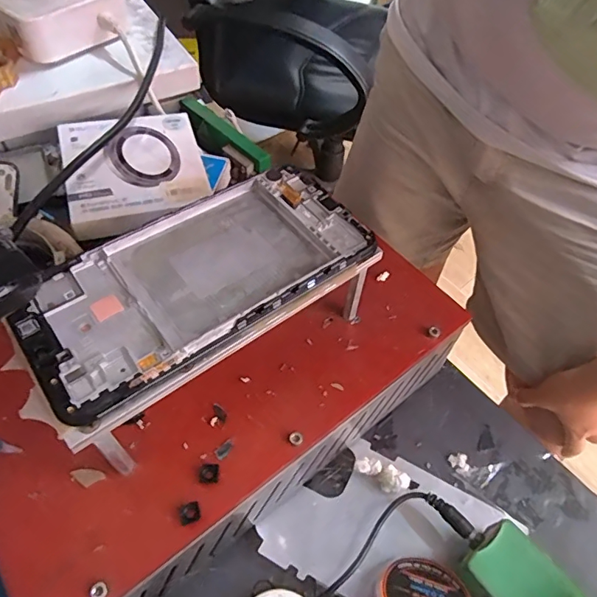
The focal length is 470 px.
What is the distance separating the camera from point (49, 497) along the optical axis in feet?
0.69

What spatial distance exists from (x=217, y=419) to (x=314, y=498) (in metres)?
0.10

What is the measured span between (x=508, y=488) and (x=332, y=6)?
1342 millimetres

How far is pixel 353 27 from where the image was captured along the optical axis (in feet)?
4.00

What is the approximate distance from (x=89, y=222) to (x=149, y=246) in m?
0.15

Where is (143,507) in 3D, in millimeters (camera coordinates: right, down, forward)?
(-69, 93, 209)

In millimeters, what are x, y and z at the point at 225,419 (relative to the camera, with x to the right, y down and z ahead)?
(-36, 60, 234)

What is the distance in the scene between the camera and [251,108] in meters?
1.07

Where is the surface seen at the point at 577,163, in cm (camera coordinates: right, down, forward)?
(26.5, -12.8, 44.8)

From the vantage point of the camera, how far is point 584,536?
285 millimetres

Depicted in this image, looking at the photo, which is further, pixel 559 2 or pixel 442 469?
pixel 442 469

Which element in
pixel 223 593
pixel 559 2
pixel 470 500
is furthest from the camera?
pixel 470 500

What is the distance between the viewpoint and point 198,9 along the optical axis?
92.7 centimetres

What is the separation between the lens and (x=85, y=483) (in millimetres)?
214

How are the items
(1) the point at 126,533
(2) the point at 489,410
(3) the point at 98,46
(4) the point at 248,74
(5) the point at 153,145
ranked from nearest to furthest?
(1) the point at 126,533 < (2) the point at 489,410 < (5) the point at 153,145 < (3) the point at 98,46 < (4) the point at 248,74

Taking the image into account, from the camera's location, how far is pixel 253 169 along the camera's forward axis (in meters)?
0.41

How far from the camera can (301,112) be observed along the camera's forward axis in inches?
41.80

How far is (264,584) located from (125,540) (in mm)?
100

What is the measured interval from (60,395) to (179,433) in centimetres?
6.9

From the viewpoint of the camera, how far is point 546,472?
12.09 inches

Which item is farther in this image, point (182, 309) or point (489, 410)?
point (489, 410)

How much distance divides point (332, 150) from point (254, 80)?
14.59 inches
